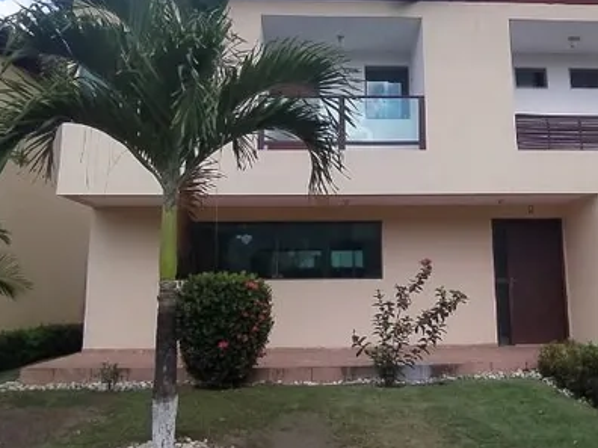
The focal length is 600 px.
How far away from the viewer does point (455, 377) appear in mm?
8502

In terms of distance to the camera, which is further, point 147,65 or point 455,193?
point 455,193

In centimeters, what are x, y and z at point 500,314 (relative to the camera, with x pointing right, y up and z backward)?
(386, -169, -1130)

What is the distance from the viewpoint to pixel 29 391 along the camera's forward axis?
8.53 meters

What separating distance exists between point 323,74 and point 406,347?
19.6ft

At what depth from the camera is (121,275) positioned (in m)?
11.4

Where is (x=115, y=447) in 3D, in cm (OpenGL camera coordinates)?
(-158, -193, -567)

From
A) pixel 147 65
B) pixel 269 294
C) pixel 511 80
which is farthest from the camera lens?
pixel 511 80

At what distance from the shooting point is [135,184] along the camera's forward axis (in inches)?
392

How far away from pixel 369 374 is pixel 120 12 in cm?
586

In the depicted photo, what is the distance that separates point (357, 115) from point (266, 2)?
8.68 feet

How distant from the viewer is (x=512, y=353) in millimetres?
9837

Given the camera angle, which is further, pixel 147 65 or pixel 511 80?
pixel 511 80

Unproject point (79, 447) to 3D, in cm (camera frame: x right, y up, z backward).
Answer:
(-192, -195, -575)

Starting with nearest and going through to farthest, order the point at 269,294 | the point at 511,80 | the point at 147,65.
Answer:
the point at 147,65, the point at 269,294, the point at 511,80

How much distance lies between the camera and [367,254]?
1133cm

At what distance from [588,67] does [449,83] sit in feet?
13.4

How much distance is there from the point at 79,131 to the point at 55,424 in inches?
209

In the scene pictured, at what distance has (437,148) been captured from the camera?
985 cm

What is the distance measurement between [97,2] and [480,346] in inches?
341

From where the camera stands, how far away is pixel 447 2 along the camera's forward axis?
10243 millimetres

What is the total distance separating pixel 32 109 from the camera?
4.95 m

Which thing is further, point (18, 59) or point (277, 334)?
point (277, 334)
